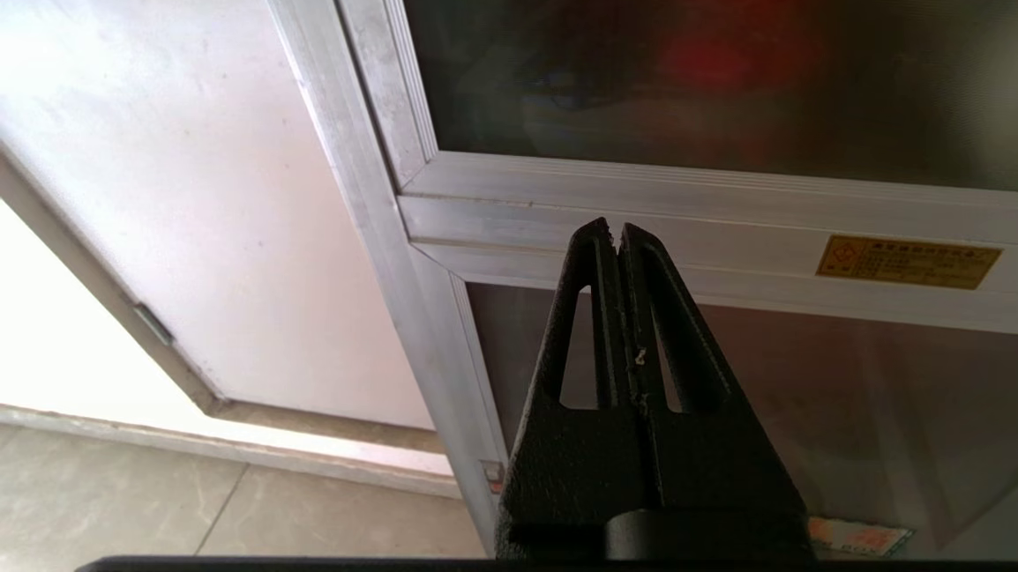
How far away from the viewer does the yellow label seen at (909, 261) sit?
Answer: 0.329 m
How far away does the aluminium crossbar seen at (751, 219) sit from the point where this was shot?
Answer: 0.330 m
